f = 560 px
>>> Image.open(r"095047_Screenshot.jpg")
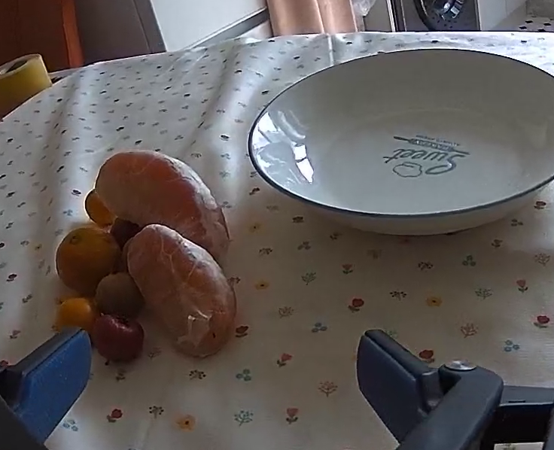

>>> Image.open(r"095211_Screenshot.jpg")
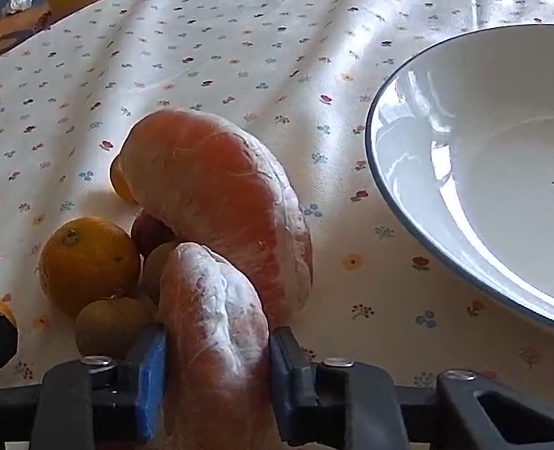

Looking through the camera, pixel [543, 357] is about 16 cm away.
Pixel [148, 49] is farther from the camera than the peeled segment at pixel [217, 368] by 27 cm.
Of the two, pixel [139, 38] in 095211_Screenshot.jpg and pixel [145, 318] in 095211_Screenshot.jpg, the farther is pixel [139, 38] in 095211_Screenshot.jpg.
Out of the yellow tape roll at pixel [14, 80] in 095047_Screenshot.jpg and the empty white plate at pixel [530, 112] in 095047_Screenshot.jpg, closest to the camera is the empty white plate.
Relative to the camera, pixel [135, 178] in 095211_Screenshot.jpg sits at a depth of 20 cm.
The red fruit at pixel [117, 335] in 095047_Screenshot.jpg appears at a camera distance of 25 cm.
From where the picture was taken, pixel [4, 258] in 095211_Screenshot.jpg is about 24 cm away.
